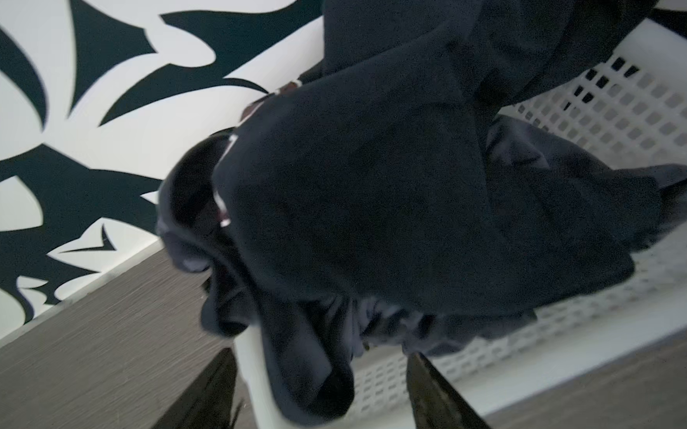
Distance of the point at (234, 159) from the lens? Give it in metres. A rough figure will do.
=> The distance between the lens and the point at (234, 159) is 0.15 metres.
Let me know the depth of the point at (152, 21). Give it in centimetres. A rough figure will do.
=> From where the picture was taken, the point at (152, 21) is about 21 centimetres away.
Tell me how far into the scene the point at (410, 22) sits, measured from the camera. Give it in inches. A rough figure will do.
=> In camera coordinates, the point at (410, 22) has a depth of 6 inches.
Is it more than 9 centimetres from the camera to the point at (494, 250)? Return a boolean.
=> True
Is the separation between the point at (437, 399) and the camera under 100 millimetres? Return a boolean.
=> True
